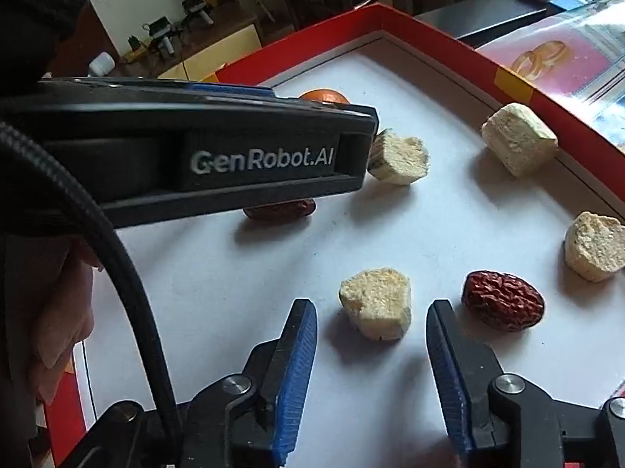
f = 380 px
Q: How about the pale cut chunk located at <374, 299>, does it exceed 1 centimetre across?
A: Yes.
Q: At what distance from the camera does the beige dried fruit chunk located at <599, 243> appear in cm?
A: Depth: 13 centimetres.
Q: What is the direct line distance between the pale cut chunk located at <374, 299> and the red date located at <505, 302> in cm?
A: Best guess: 4 centimetres.
